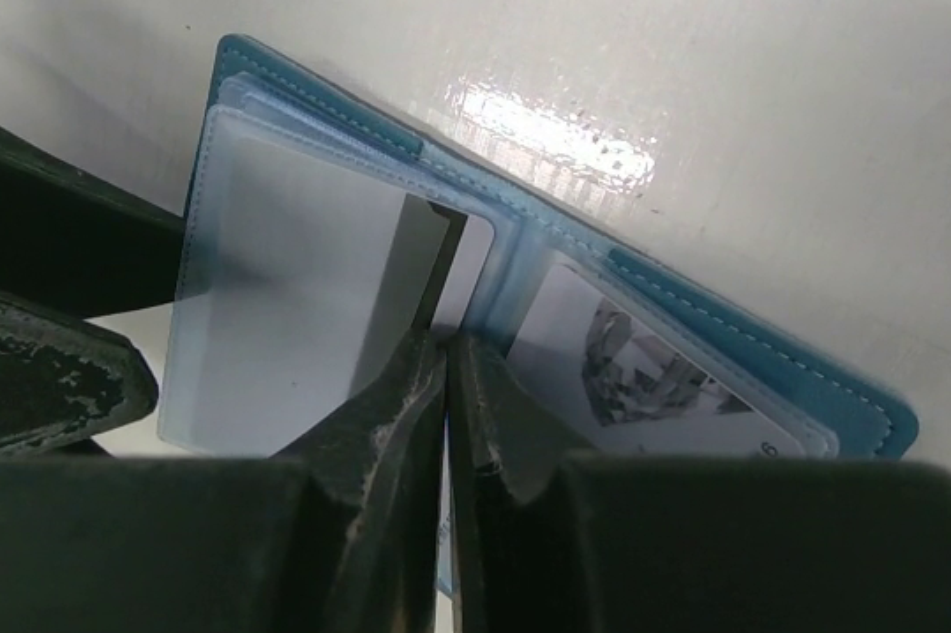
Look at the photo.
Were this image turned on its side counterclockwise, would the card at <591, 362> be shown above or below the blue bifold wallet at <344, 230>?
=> above
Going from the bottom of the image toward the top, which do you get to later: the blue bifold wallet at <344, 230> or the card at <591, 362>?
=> the blue bifold wallet
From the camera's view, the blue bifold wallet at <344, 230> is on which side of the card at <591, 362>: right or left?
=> left
